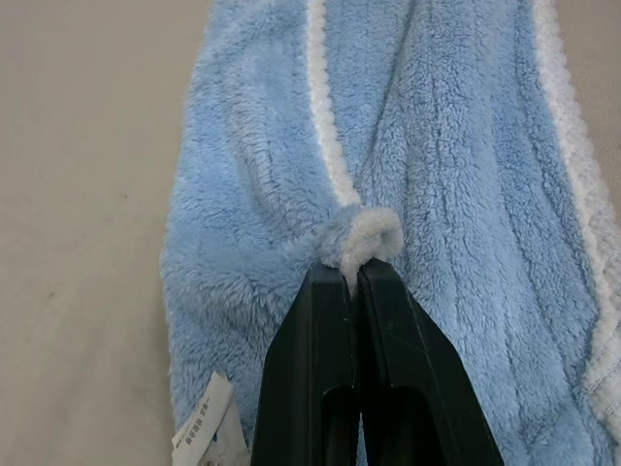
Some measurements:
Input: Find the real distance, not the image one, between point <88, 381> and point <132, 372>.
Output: 2.2 cm
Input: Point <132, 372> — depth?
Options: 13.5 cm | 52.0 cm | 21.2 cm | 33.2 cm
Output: 13.5 cm
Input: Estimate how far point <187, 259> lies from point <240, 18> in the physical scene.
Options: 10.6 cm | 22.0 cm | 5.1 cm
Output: 10.6 cm
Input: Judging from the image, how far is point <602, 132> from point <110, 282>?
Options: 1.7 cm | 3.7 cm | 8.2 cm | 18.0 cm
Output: 18.0 cm
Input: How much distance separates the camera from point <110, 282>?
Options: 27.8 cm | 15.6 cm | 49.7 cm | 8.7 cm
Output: 15.6 cm
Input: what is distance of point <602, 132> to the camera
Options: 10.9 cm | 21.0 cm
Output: 10.9 cm
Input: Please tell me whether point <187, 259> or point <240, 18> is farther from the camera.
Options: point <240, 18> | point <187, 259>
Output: point <240, 18>
